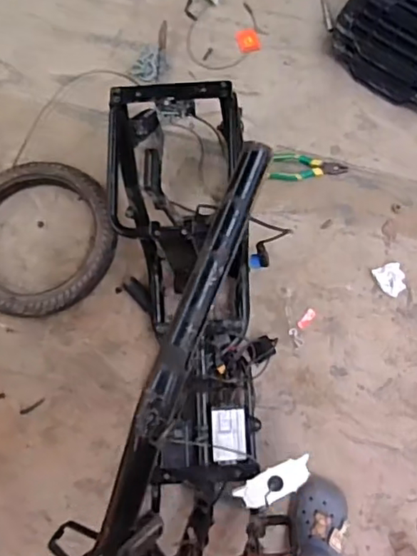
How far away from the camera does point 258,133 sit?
1.396m

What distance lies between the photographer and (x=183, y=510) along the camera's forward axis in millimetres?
1162

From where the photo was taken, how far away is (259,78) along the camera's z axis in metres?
1.466

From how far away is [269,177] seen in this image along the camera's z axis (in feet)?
4.448

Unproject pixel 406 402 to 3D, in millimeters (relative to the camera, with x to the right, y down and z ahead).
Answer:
(445, 278, 1255)

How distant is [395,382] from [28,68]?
1.206m

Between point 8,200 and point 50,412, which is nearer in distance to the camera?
point 50,412

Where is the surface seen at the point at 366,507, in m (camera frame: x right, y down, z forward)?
(0.329, 0.477, 1.173)

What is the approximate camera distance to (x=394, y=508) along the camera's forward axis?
1167 millimetres

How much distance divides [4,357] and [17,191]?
39.3 centimetres

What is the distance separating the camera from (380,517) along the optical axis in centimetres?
116.6

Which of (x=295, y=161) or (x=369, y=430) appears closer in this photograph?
(x=369, y=430)

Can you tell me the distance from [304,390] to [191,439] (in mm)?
266

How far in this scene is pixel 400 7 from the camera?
1.207 meters

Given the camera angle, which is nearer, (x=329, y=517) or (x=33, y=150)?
(x=329, y=517)

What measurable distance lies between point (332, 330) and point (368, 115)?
0.553 meters

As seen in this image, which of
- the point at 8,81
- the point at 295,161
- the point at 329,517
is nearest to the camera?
the point at 329,517

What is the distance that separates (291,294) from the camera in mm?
1310

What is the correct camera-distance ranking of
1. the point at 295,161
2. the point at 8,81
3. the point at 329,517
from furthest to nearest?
1. the point at 8,81
2. the point at 295,161
3. the point at 329,517

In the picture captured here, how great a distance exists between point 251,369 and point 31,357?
50.5cm

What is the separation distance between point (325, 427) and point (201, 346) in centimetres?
32.1

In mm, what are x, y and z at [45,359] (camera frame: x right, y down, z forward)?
(-366, 184, 1323)

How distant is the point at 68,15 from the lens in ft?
5.088
